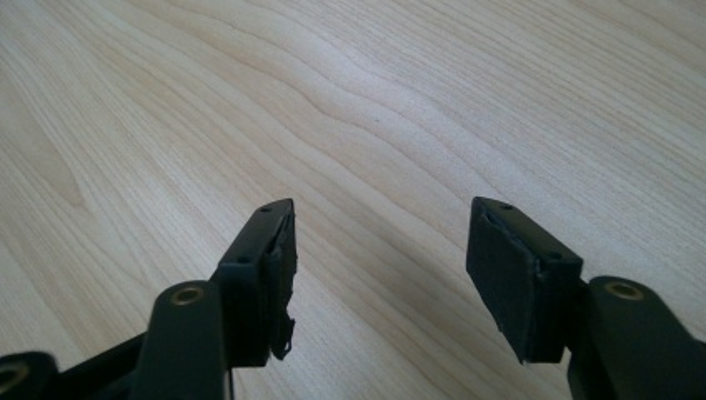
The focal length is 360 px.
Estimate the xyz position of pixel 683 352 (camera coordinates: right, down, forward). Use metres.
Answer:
(0.048, 0.022, 0.053)

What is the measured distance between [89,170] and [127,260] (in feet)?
0.168

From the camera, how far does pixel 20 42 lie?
19.9cm

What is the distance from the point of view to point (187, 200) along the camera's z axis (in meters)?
0.161

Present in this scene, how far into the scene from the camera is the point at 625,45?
149 millimetres

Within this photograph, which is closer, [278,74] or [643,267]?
[643,267]

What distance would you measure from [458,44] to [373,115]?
0.050 meters

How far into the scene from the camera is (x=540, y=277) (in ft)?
0.222

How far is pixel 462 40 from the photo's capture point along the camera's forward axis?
0.528ft

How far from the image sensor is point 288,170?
0.158 metres

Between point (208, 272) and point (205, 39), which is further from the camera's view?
point (205, 39)

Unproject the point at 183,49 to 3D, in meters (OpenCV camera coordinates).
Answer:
(-0.085, -0.076, 0.182)

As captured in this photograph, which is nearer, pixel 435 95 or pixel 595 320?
pixel 595 320

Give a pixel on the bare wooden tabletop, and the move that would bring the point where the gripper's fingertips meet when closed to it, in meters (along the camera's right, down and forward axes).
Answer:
[400, 100], offset (0.012, -0.050, 0.046)

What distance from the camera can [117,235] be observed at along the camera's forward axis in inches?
6.38

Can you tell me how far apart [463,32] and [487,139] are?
0.171 ft

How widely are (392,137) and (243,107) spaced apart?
0.232 ft

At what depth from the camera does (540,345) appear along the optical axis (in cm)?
7.2
